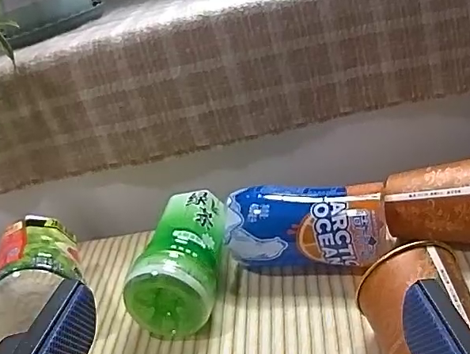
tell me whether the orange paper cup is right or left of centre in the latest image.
right

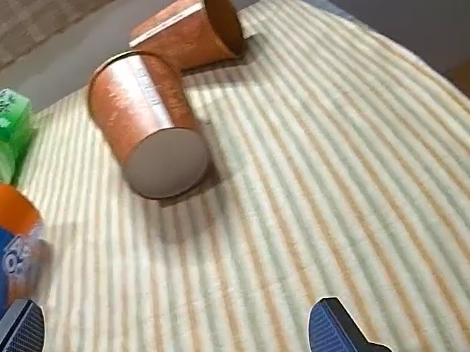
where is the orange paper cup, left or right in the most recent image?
left

